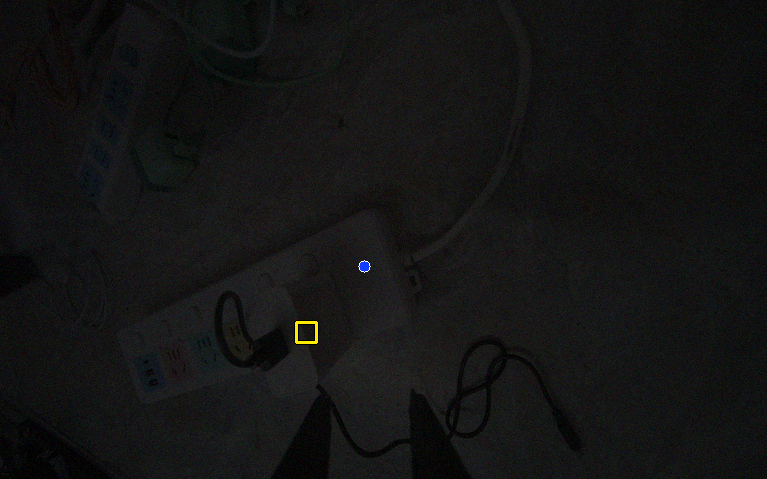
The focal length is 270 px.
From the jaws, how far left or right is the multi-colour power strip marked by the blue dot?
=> Left 0.7 cm.
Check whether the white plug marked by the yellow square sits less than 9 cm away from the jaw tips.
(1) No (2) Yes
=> (2)
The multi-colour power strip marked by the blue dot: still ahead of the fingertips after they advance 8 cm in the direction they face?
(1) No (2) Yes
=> (2)
